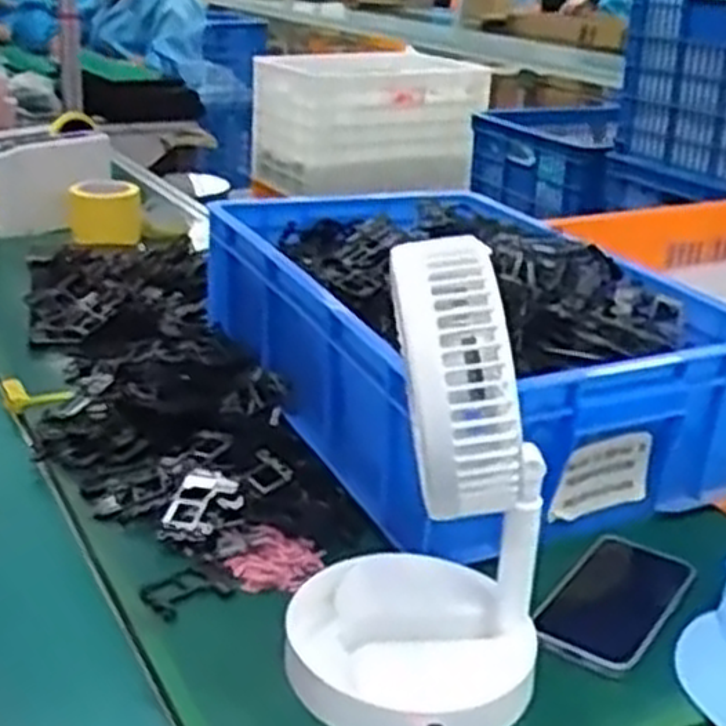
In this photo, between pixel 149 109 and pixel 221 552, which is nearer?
pixel 221 552

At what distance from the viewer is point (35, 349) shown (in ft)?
3.758

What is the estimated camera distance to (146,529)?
0.798 metres

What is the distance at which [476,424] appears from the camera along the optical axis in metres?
0.539

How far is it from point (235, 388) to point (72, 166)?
741mm

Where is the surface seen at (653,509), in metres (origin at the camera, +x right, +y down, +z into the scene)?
(0.238, 0.120, 0.866)

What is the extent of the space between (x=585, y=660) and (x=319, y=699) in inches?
7.21

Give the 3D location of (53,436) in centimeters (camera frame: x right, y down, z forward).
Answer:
(-28.4, 6.8, 93.4)

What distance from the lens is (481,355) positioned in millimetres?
539

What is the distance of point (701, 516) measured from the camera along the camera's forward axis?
895 mm

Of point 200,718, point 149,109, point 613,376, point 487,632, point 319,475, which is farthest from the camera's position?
point 149,109

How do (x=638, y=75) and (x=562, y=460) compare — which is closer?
(x=562, y=460)

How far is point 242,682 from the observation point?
0.653 metres

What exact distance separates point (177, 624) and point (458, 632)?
192 mm

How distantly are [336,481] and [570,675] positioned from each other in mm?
255

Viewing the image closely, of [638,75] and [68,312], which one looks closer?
[68,312]

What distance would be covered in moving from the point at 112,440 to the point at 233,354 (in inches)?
6.78

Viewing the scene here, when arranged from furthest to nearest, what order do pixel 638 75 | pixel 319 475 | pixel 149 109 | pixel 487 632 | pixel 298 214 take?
pixel 149 109 > pixel 638 75 > pixel 298 214 > pixel 319 475 > pixel 487 632

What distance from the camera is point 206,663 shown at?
0.672 m

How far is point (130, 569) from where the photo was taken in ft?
2.488

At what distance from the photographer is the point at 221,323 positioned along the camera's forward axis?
43.26 inches

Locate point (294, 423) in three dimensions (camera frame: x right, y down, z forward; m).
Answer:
(-0.062, 0.054, 0.928)

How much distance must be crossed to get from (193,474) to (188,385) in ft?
0.514
